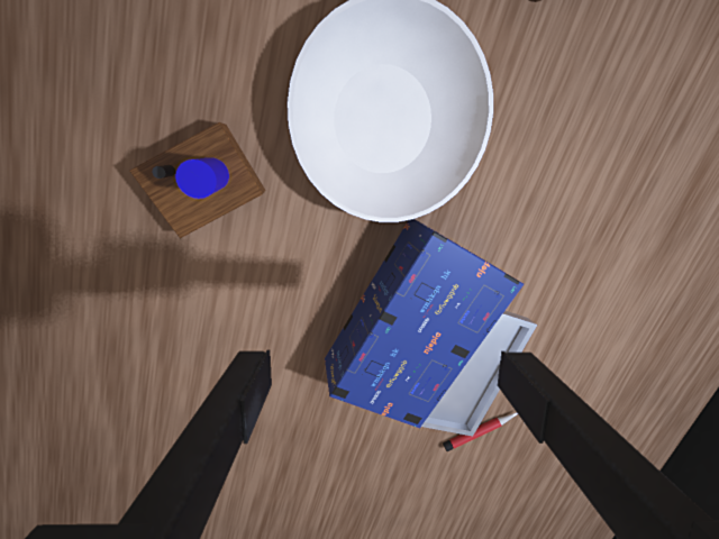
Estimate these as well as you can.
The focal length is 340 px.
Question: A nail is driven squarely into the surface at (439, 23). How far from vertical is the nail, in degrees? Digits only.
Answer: 62

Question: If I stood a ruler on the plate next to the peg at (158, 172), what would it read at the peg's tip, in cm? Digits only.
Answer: 1.9

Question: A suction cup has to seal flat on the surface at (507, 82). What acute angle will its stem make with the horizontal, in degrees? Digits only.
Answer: 90

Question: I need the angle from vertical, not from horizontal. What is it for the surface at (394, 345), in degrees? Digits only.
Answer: 90

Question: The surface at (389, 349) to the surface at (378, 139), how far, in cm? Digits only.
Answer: 16.1

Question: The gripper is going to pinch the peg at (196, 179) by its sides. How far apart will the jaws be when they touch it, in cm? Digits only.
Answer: 2.1

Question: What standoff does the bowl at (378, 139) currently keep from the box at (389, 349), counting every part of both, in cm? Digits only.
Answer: 0.8

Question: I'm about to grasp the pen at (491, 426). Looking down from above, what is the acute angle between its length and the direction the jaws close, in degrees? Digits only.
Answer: 24

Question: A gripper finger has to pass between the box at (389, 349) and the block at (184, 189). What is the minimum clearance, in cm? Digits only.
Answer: 11.2

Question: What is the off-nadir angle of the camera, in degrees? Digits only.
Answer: 22

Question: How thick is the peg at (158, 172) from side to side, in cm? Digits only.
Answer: 0.7

